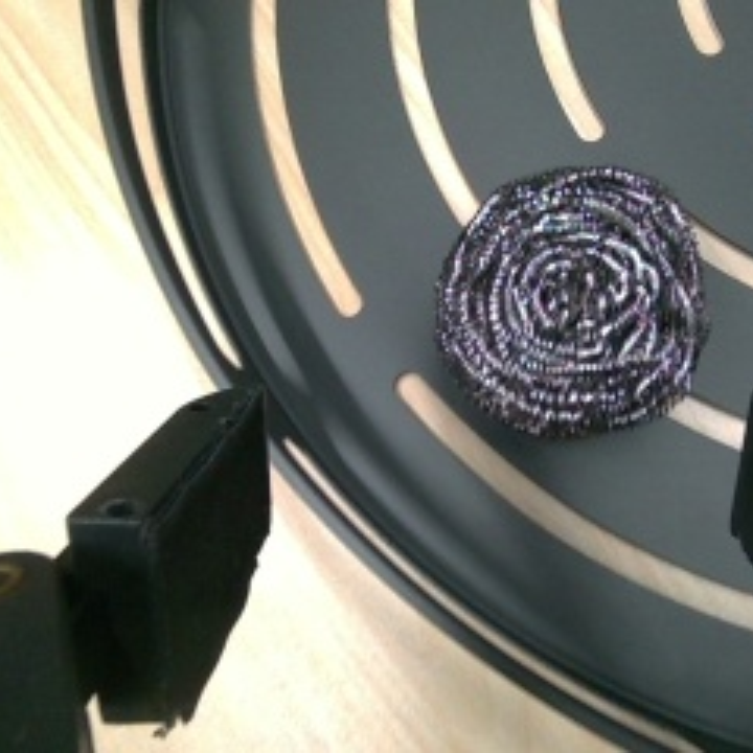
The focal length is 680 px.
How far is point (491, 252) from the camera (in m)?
0.144
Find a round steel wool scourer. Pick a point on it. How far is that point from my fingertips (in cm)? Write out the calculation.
Where the fingertips would meet: pixel (489, 415), depth ≈ 11.2 cm
Round steel wool scourer: pixel (572, 321), depth ≈ 13.7 cm
Ahead = object depth − fingertip depth = 13.7 − 11.2 = 2.5 cm
Right of the fingertips ≈ 1.9 cm
Down from the fingertips ≈ -1.7 cm
Distance = √(ahead² + right² + down²) = √(2.5² + 1.9² + (-1.7)²) = 3.6 cm
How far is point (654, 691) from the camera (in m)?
0.164
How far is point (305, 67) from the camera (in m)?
0.192
